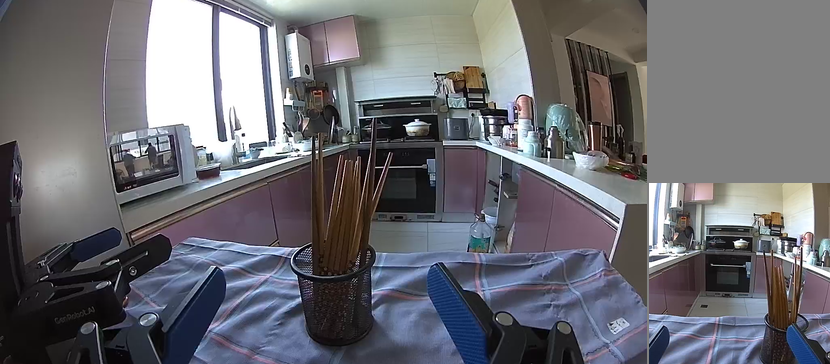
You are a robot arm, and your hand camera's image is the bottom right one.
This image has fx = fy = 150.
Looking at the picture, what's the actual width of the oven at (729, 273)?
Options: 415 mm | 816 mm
816 mm
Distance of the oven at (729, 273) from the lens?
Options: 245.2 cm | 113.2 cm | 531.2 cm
245.2 cm
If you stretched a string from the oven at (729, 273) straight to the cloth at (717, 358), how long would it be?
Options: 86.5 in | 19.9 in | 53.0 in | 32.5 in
86.5 in
